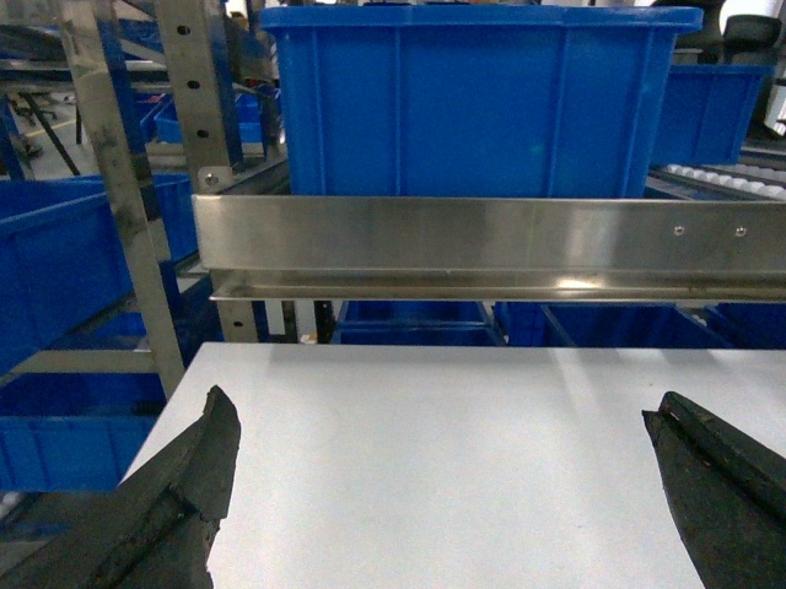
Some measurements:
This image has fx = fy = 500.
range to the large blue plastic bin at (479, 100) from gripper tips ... 37.7 cm
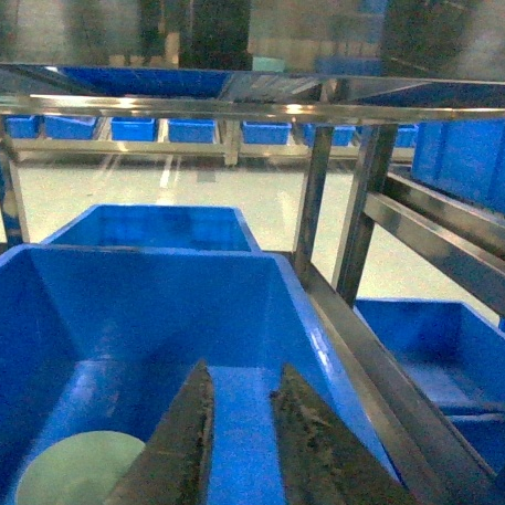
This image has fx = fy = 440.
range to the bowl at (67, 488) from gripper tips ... 39.0 cm
